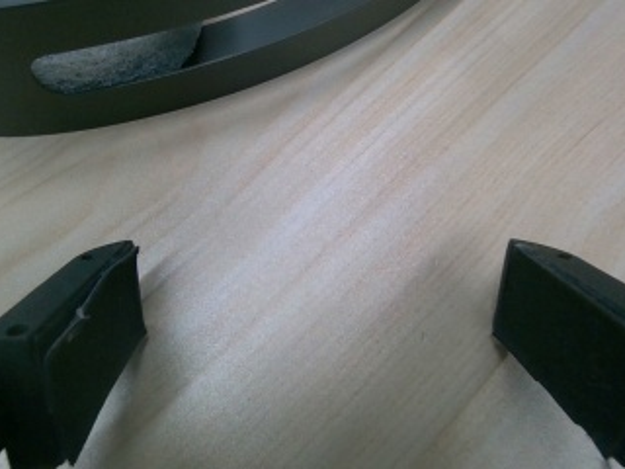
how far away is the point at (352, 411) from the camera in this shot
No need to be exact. The point at (352, 411) sits about 4 in away.
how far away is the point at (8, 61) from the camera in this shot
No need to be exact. The point at (8, 61) sits about 4 in away.
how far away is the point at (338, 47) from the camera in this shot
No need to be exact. The point at (338, 47) sits about 5 in away.
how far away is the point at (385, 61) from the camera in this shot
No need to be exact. The point at (385, 61) sits about 5 in away.
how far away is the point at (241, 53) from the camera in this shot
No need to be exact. The point at (241, 53) sits about 5 in away.
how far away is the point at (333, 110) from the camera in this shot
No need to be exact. The point at (333, 110) sits about 5 in away.
